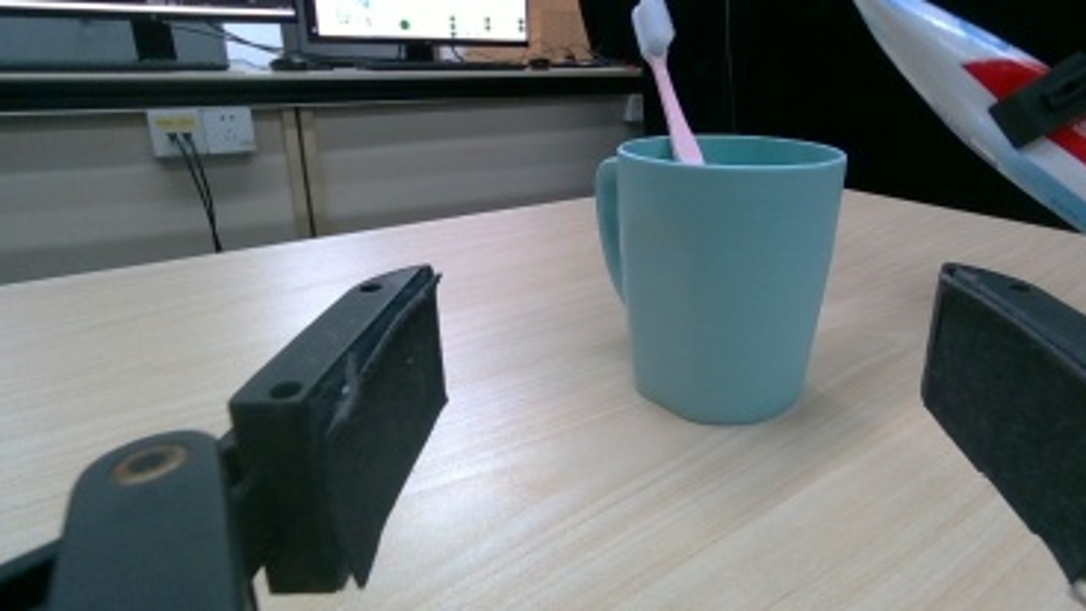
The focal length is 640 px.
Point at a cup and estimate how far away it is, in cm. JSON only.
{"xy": [718, 231], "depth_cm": 21.5}
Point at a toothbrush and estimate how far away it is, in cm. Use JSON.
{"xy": [653, 19], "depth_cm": 28.5}
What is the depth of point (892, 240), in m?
0.493
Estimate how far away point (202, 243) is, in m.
1.255
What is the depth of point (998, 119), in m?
0.279
